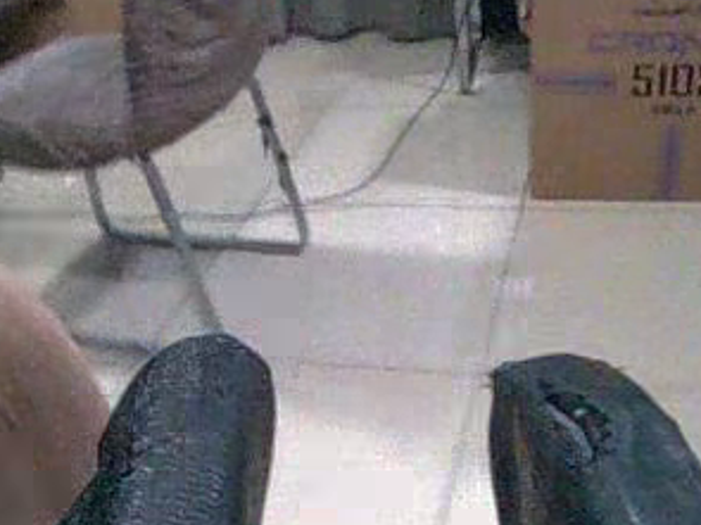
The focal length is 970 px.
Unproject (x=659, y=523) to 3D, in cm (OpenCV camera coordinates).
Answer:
(2.1, 1.8, 6.7)

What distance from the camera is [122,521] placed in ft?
0.21

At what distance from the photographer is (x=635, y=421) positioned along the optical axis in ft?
0.26

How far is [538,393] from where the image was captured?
8.5 cm

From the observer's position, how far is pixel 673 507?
0.07 m

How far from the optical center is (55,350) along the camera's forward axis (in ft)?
2.00

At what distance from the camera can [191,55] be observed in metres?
1.31

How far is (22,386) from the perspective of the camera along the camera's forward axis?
588 millimetres

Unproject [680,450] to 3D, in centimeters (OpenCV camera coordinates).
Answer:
(2.6, 1.5, 7.7)

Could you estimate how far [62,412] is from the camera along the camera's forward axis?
60.2 centimetres

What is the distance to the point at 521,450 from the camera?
83mm
